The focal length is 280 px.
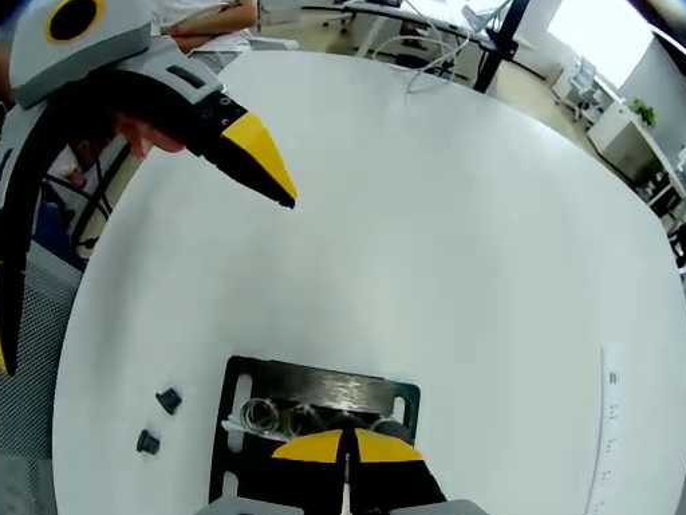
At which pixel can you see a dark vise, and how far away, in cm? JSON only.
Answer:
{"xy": [314, 381], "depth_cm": 14.3}

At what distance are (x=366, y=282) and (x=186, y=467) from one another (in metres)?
0.198

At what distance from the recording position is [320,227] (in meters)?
0.239

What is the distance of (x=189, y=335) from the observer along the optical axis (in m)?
0.183

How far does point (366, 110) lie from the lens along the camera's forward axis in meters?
0.335

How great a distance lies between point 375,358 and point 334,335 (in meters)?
0.034

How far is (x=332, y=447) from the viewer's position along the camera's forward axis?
0.270 ft

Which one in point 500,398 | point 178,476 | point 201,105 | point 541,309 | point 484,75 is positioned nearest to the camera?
point 201,105

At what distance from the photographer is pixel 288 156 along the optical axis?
27.6 cm

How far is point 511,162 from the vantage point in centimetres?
33.4

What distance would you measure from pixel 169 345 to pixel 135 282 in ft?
0.224

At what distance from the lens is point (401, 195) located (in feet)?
0.878

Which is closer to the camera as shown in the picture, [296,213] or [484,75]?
[296,213]

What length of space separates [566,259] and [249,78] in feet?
1.646

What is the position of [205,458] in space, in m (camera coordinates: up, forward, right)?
(-0.135, 0.143, -0.096)

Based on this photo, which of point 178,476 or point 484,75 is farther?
point 484,75

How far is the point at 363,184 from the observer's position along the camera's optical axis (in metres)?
0.268

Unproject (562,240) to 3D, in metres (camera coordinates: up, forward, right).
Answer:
(0.032, 0.281, 0.275)
